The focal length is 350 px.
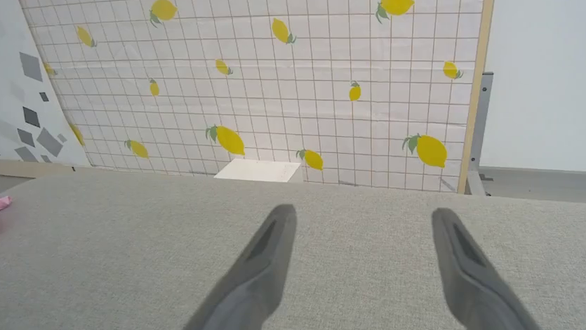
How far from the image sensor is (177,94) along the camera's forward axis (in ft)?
3.243

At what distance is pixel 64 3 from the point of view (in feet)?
3.202

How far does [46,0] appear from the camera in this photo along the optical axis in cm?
99.0

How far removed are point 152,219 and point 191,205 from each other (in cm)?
4.3

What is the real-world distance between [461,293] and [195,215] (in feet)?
1.187

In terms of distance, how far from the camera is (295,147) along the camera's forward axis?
3.062ft

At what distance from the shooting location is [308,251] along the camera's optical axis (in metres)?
0.325

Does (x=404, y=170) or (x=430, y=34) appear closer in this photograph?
(x=430, y=34)

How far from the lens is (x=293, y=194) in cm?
42.0

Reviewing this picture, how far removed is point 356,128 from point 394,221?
20.52 inches

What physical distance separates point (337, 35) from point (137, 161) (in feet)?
2.441

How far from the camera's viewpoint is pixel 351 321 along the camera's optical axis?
0.822 feet

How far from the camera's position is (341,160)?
0.901 meters

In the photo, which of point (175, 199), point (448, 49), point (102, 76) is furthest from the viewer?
point (102, 76)

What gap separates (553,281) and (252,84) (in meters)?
0.773

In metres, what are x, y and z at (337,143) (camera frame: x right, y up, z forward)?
(0.112, 0.054, 0.882)

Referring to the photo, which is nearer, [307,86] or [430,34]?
[430,34]

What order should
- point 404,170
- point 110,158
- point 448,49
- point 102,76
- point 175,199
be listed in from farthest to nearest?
1. point 110,158
2. point 102,76
3. point 404,170
4. point 448,49
5. point 175,199

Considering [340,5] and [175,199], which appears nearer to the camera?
[175,199]

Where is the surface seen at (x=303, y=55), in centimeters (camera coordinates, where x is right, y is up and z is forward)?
(2.5, 25.1, 81.3)

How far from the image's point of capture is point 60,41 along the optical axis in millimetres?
1038

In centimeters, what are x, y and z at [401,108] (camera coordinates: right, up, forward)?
(25.0, 13.1, 78.0)

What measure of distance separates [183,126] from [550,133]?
1.007m
